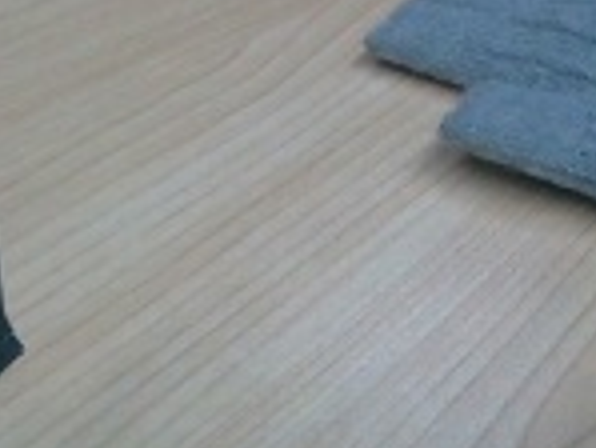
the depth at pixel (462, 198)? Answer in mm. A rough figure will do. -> I'd estimate 185 mm.
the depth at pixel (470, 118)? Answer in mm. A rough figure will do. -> I'd estimate 187 mm.
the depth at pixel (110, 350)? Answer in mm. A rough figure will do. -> I'd estimate 165 mm.
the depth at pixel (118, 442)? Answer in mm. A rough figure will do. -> I'd estimate 150 mm.
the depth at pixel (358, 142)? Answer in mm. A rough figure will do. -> I'd estimate 202 mm.
